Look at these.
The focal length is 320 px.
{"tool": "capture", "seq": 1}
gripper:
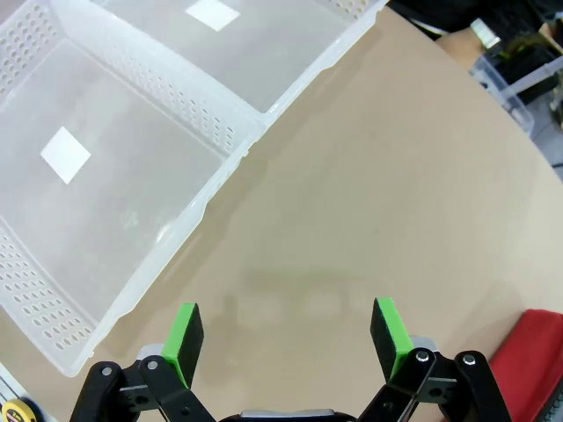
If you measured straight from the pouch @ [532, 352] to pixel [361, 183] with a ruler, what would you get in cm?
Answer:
26.2 centimeters
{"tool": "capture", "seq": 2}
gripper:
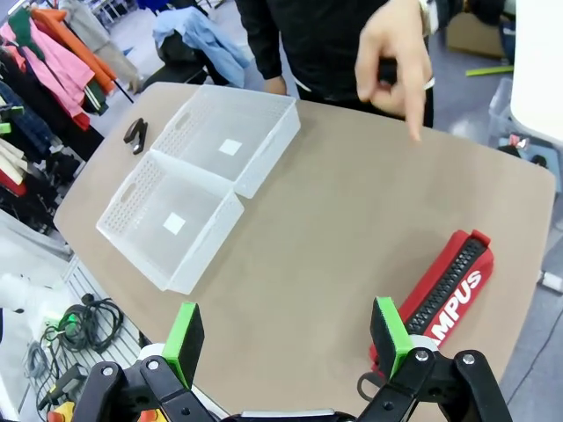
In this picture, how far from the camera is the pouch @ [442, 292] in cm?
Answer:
32.2 centimeters
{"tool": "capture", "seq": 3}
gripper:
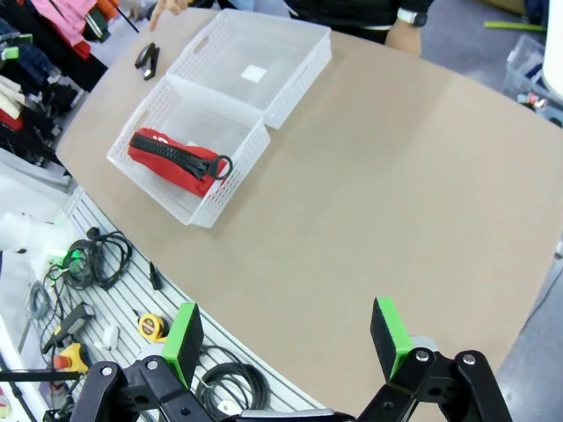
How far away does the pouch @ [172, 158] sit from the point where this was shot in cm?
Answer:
49.3 centimeters
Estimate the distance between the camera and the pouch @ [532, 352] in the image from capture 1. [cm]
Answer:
23.9 centimeters
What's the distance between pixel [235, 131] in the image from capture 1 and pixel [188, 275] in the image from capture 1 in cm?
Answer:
12.1 centimeters
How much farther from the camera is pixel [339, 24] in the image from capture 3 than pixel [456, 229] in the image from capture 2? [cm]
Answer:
18.6 centimeters
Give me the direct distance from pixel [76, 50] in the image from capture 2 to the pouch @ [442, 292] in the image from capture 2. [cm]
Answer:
223.1 centimeters
